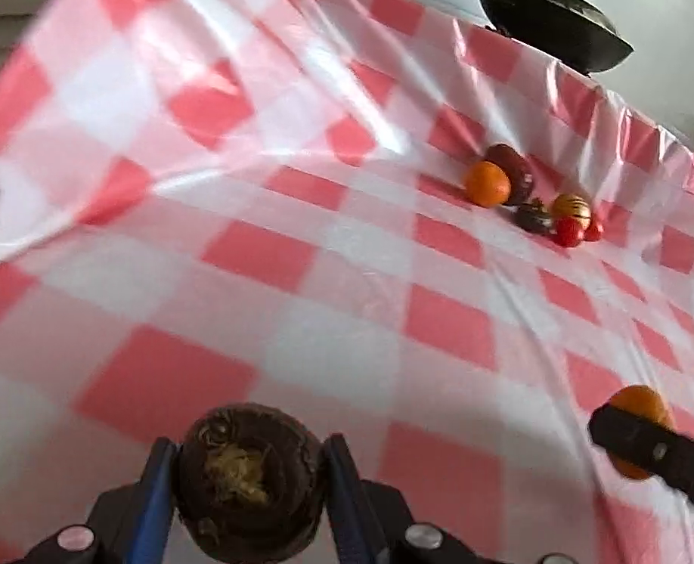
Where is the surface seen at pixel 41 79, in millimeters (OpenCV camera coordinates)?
(-150, -112, 187)

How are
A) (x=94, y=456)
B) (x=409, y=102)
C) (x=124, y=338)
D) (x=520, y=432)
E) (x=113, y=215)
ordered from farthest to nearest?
(x=409, y=102)
(x=113, y=215)
(x=520, y=432)
(x=124, y=338)
(x=94, y=456)

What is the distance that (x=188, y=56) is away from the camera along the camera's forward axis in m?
0.267

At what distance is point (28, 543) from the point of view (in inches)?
3.85

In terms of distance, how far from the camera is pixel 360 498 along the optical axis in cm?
8.7

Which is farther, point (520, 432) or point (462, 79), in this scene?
point (462, 79)

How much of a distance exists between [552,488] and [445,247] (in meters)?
0.196

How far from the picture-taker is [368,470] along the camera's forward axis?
6.46 inches

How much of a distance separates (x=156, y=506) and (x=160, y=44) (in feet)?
0.879

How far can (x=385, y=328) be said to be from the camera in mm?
238

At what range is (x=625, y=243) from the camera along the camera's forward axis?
1.686ft

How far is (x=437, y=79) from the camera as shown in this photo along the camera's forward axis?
0.480 metres

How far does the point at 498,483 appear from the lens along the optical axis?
0.178 meters

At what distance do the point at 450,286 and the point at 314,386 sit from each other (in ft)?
0.449

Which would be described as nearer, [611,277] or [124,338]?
[124,338]

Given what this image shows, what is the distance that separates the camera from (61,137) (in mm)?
206

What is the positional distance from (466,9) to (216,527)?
1113 millimetres

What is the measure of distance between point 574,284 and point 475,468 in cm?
25.9

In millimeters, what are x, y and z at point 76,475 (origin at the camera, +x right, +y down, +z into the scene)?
(-86, 62, 123)

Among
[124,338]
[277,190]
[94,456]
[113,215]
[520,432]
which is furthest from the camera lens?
[277,190]

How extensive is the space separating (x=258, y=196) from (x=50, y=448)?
8.80 inches

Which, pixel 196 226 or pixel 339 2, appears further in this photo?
pixel 339 2

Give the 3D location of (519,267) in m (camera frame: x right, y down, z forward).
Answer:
(0.142, -0.015, 0.363)
